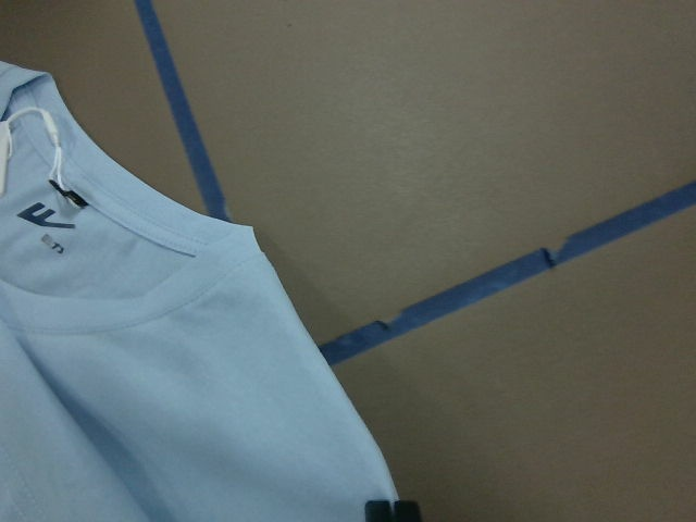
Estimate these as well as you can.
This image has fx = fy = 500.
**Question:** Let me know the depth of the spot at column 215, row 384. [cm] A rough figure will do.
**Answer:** 21 centimeters

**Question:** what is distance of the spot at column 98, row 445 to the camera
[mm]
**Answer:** 211 millimeters

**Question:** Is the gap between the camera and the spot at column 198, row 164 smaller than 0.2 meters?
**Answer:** No

